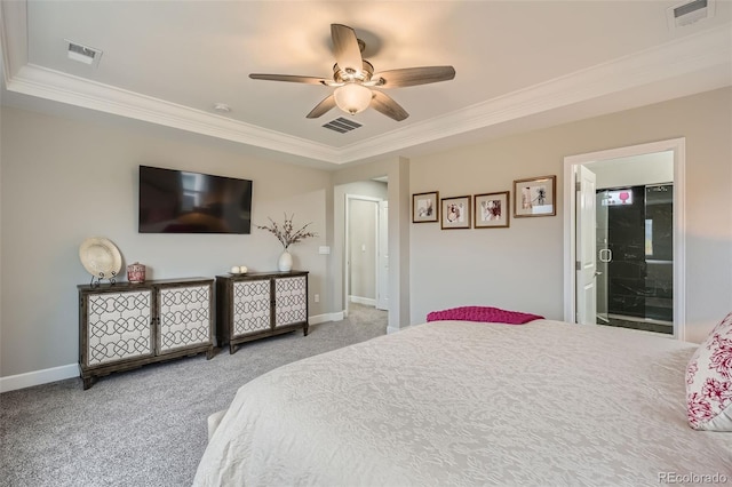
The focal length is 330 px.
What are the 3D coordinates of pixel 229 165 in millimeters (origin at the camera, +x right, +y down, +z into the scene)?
(-1754, -1006, 4254)

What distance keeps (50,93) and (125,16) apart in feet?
4.35

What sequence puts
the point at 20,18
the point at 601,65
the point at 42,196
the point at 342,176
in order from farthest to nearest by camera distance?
the point at 342,176
the point at 42,196
the point at 601,65
the point at 20,18

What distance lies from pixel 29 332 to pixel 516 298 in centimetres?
468

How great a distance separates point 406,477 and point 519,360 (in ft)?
3.08

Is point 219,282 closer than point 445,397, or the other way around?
point 445,397

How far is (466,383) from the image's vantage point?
4.20 feet

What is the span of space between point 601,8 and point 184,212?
158 inches

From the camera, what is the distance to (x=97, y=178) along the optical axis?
3.31m

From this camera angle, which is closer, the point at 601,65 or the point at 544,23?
the point at 544,23

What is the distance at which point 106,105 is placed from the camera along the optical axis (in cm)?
295

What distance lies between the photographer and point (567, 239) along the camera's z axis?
3199 millimetres

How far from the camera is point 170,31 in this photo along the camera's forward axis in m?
2.13

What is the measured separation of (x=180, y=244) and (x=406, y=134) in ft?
9.67

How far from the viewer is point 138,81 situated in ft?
9.07

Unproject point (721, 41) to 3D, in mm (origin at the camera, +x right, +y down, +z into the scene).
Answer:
(2287, -1300, 2135)

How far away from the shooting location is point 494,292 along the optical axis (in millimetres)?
3732

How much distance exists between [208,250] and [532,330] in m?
3.62

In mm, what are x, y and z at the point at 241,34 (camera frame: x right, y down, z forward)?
(-810, -1363, 2164)

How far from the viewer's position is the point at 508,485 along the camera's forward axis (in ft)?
2.47

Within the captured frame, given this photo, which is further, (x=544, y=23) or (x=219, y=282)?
(x=219, y=282)

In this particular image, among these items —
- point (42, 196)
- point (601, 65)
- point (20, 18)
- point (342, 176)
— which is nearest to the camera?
point (20, 18)

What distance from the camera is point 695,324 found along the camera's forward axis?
8.42 ft
